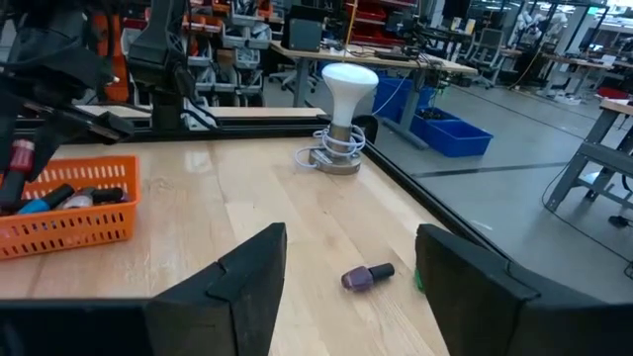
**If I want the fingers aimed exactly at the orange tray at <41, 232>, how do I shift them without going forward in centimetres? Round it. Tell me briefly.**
Correction is 28 cm to the left and 10 cm down.

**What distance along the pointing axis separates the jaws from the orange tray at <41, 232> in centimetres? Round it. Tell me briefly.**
17 cm in the pointing direction.

